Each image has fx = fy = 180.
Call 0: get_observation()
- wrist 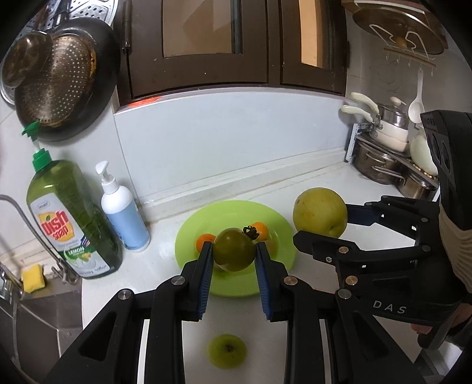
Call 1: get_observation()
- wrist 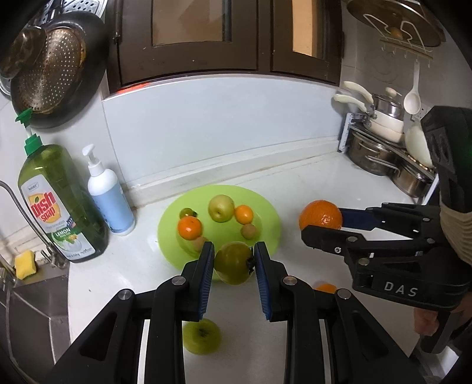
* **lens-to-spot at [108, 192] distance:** 24.7 cm
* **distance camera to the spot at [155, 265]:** 27.0 cm
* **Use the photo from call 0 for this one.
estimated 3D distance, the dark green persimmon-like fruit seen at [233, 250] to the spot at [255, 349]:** 19.1 cm
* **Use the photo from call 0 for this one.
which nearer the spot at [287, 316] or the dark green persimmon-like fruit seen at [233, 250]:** the spot at [287, 316]
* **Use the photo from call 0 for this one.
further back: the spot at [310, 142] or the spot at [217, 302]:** the spot at [310, 142]
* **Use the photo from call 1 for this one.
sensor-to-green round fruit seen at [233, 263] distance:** 10.6 cm
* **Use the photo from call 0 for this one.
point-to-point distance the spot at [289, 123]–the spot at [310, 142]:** 12.0 cm
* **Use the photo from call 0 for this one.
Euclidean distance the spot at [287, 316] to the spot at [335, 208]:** 9.5 cm
